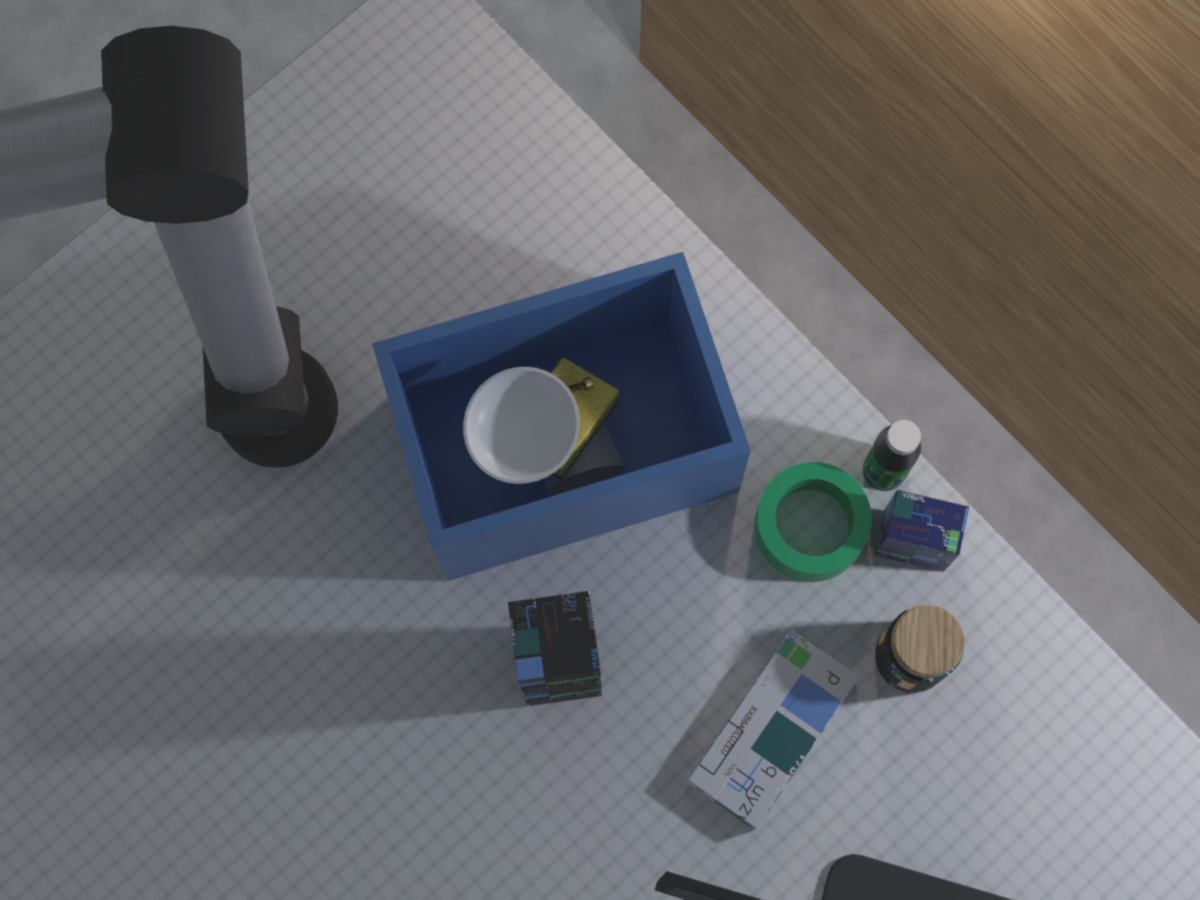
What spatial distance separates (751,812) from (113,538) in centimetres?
67.8

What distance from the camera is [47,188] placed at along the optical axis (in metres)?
1.23

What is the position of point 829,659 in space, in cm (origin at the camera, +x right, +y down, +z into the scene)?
(21.9, 20.0, 181.4)

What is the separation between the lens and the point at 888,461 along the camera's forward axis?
1.79m

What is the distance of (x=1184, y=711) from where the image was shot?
2574 mm

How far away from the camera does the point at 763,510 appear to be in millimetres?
1830

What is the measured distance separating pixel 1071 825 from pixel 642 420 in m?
0.57

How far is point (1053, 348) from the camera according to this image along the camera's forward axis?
2335mm

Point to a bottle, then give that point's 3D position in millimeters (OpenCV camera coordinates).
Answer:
(892, 456), at (273, 6, 1777)

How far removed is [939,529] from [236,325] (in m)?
0.68

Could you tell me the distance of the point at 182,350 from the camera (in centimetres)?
192.4

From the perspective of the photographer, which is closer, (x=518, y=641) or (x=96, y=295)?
(x=518, y=641)

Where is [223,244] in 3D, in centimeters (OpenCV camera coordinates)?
(-27.1, -14.8, 137.0)

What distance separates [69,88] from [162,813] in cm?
137.9

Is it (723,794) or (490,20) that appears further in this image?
(490,20)

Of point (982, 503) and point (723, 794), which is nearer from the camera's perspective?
point (723, 794)

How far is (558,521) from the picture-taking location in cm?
175.6

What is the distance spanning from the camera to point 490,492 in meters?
1.88
